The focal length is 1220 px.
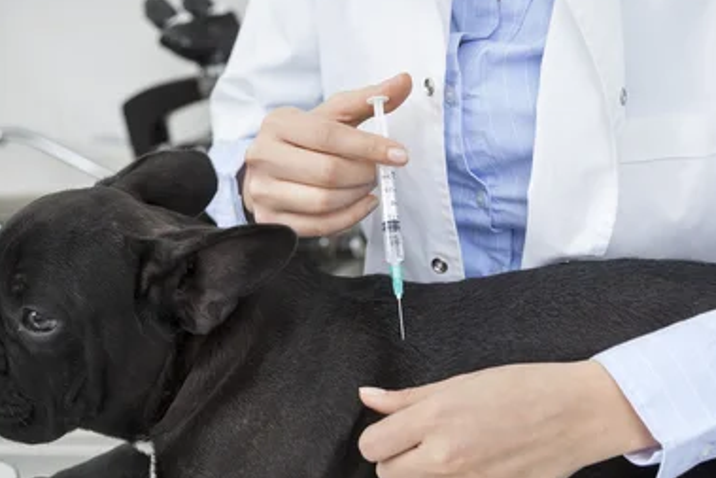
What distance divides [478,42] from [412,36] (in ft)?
0.19

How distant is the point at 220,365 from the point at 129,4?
1630 mm

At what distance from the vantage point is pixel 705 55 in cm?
98

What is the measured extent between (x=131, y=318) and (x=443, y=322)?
0.75ft

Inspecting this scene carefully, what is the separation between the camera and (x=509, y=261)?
111cm

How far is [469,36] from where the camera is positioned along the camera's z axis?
1.08 meters

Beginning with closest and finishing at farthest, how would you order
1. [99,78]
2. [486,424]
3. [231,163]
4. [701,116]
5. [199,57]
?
1. [486,424]
2. [701,116]
3. [231,163]
4. [199,57]
5. [99,78]

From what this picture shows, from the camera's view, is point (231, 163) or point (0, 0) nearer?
point (231, 163)

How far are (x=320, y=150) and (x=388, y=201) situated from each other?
69mm

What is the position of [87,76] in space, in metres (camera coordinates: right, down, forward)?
(-0.54, -0.32, 2.45)

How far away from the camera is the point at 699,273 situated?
918 mm

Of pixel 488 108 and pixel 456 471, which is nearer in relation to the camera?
pixel 456 471

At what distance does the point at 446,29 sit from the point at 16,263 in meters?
0.42

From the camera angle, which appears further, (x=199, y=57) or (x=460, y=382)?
(x=199, y=57)

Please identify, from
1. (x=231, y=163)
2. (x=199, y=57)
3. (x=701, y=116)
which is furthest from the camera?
(x=199, y=57)

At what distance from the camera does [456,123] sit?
3.55 ft

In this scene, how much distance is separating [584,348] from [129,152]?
1650 mm

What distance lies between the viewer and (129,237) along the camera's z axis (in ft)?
2.87

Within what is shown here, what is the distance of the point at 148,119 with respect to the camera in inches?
82.8

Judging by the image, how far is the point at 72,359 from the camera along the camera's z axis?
86 cm

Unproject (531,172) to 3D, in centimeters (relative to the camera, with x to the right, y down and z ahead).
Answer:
(15, -6, 104)

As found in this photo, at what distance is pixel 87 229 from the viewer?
34.6 inches

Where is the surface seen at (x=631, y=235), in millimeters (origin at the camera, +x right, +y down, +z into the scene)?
(231, -3, 1024)
